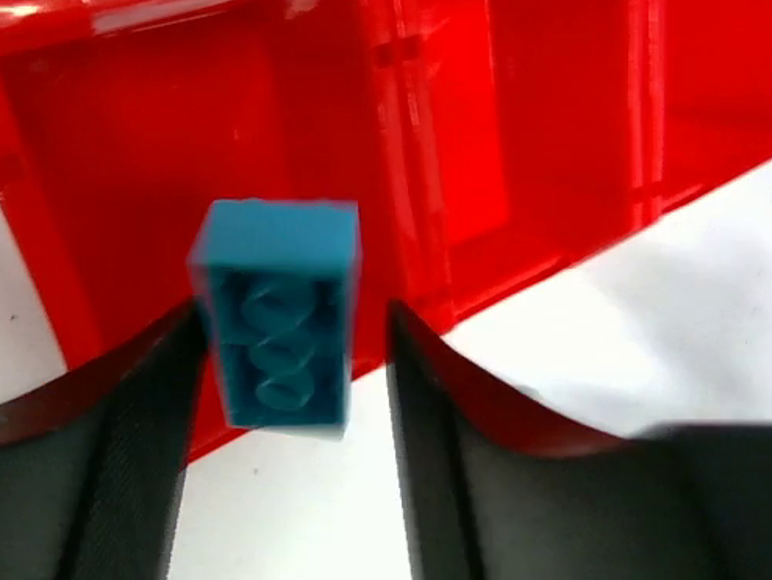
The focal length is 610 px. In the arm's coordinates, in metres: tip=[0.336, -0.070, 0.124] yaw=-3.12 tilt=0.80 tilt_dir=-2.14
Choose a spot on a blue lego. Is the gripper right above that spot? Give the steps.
Blue lego: pixel (278, 315)
Spot straight below the gripper: (294, 307)
Offset right in the picture ≈ -0.009 m
Offset up in the picture ≈ 0.003 m
Picture right, in the arm's axes = (cos(yaw), sin(yaw)) = (cos(-3.12), sin(-3.12)) = (-1.000, -0.022)
Picture up, in the arm's axes = (-sin(yaw), cos(yaw)) = (0.022, -1.000)
Move = offset right × picture right + offset up × picture up = -0.009 × (-1.000, -0.022) + 0.003 × (0.022, -1.000) = (0.009, -0.003) m
New position = tip + move = (0.336, -0.070) + (0.009, -0.003) = (0.345, -0.073) m
Distance to move = √(0.009² + (-0.003)²) = 0.009 m
Lined up (within 0.02 m)? 0.009 < 0.02, so yes
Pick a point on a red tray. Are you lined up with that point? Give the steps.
Red tray: pixel (133, 122)
Spot straight below the gripper: (294, 307)
Offset right in the picture ≈ -0.011 m
Offset up in the picture ≈ 0.038 m
Picture right, in the arm's axes = (cos(yaw), sin(yaw)) = (cos(-3.12), sin(-3.12)) = (-1.000, -0.022)
Picture up, in the arm's axes = (-sin(yaw), cos(yaw)) = (0.022, -1.000)
Move = offset right × picture right + offset up × picture up = -0.011 × (-1.000, -0.022) + 0.038 × (0.022, -1.000) = (0.012, -0.038) m
New position = tip + move = (0.336, -0.070) + (0.012, -0.038) = (0.348, -0.108) m
Distance to move = √(0.012² + (-0.038)²) = 0.040 m
Lined up (within 0.02 m)? 0.040 ≥ 0.02, so no
